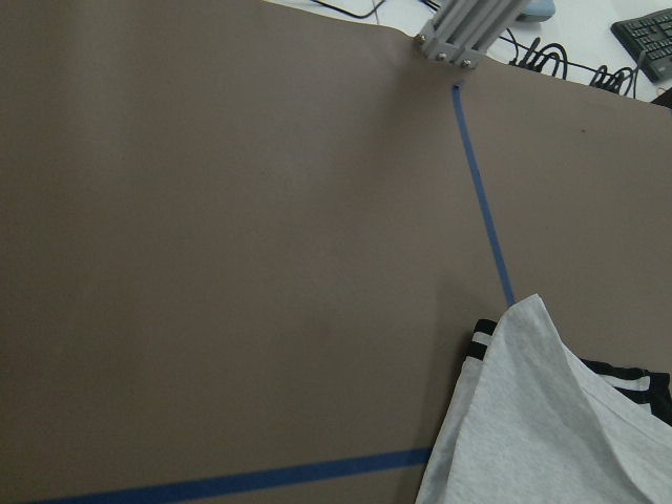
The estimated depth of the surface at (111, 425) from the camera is 0.26 m.
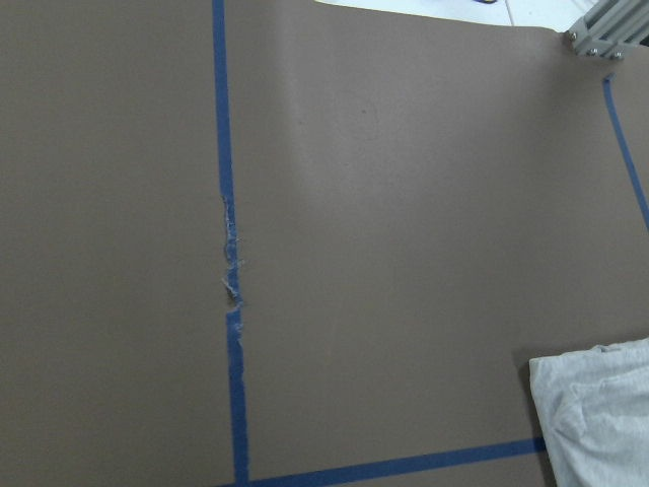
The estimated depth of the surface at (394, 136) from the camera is 0.41 m.
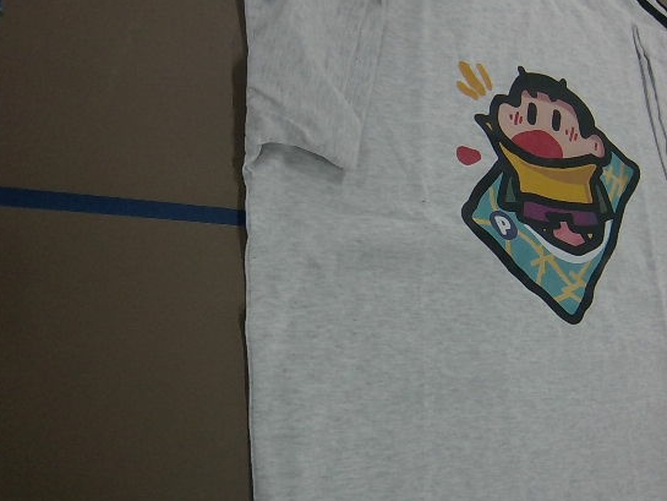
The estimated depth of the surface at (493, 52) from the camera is 0.48 m.
